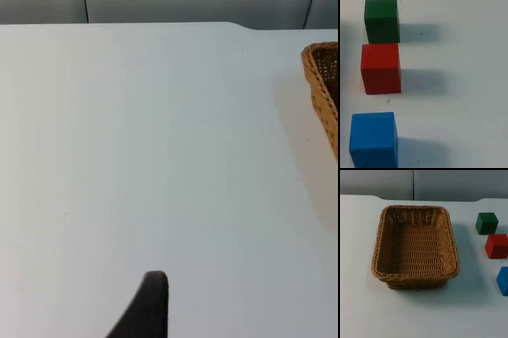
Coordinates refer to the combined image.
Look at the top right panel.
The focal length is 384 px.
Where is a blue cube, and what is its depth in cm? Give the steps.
Location: (373, 141)
Endpoints: (350, 143), (396, 141)
Apparent size = sqrt((396 - 350)^2 + (143 - 141)^2) = 46 px
Physical size: about 5.0 cm
Distance = focal length * physical size / apparent size = 384 * 5.0 / 46 = 41.7 cm
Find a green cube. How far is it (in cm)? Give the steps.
Location: (381, 19)
Endpoints: (364, 21), (398, 20)
Apparent size = sqrt((398 - 364)^2 + (21 - 20)^2) = 34 px
Physical size: about 4.9 cm
Distance = focal length * physical size / apparent size = 384 * 4.9 / 34 = 55.3 cm
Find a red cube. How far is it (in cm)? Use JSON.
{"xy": [381, 68], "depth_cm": 49.3}
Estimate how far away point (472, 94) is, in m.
0.524
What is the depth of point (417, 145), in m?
0.471
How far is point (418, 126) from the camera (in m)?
0.490
